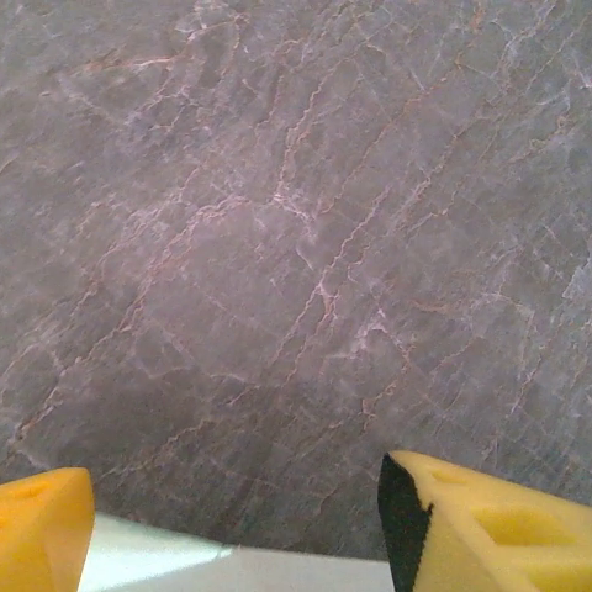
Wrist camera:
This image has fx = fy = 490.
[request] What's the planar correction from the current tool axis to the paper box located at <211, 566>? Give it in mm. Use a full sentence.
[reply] Depth aside, aligning with the paper box located at <211, 566> needs a move of 9 mm to the left and 117 mm down.
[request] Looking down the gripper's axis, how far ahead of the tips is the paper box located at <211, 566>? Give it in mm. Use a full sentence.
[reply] The axial distance from the jaws to the paper box located at <211, 566> is 63 mm.
